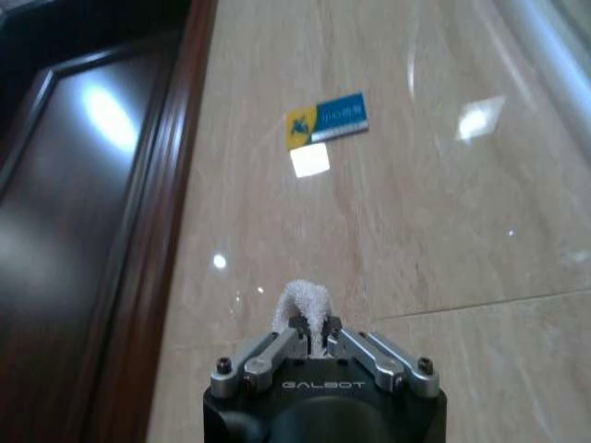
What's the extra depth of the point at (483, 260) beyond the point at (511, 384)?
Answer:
2.1 inches
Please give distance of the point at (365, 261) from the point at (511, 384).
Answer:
6.5 inches
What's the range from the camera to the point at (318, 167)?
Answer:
17.2 inches
